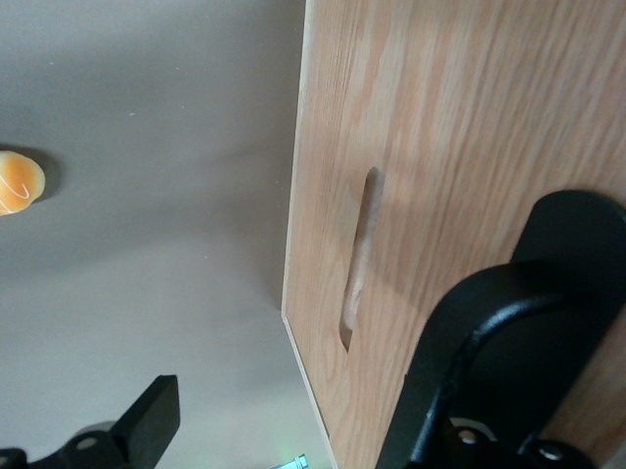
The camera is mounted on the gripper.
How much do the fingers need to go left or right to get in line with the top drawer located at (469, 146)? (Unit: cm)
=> 6.4 centimetres to the right
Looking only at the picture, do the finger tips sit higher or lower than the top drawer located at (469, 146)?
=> lower
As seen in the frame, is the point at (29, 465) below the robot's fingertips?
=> yes
